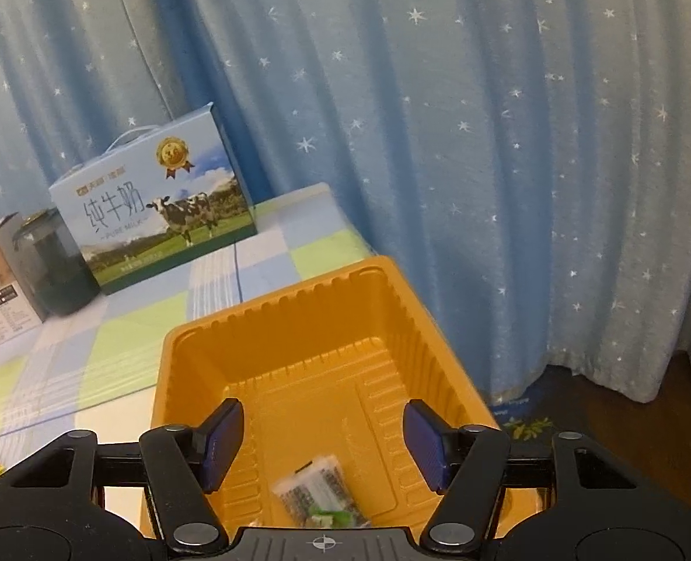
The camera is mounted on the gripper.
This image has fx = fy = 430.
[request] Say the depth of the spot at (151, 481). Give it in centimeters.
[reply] 6.7 cm
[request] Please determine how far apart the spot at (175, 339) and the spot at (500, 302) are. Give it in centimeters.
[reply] 75.7 cm
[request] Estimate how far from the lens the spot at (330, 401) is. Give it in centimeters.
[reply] 35.1 cm
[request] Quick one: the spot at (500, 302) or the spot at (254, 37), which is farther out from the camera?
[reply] the spot at (500, 302)
